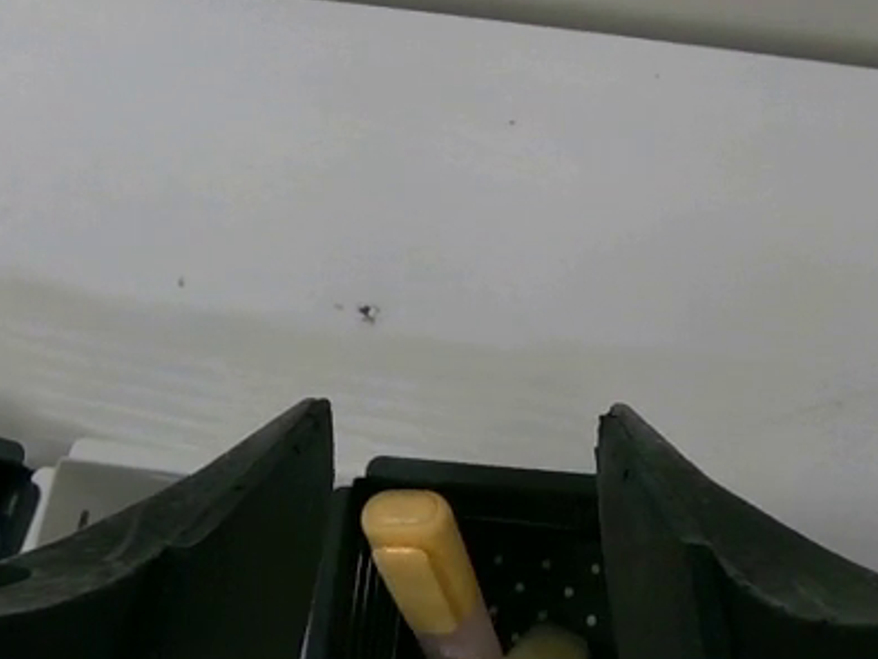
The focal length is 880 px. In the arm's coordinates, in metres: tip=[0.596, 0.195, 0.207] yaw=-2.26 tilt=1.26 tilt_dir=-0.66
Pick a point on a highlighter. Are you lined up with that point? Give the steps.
Highlighter: pixel (418, 550)
Spot straight below the gripper: (505, 500)
Gap right in the picture ≈ -0.022 m
Gap up in the picture ≈ -0.012 m
Picture right, in the arm's axes = (cos(yaw), sin(yaw)) = (cos(-2.26), sin(-2.26)) = (-0.636, -0.772)
Picture up, in the arm's axes = (-sin(yaw), cos(yaw)) = (0.772, -0.636)
Move = gap right * picture right + gap up * picture up = -0.022 * (-0.636, -0.772) + (-0.012) * (0.772, -0.636) = (0.005, 0.025) m
New position = tip + move = (0.596, 0.195) + (0.005, 0.025) = (0.601, 0.220) m
Length of the move = sqrt(0.005^2 + 0.025^2) = 0.025 m
Lined up (within 0.02 m)? 0.025 >= 0.02, so no
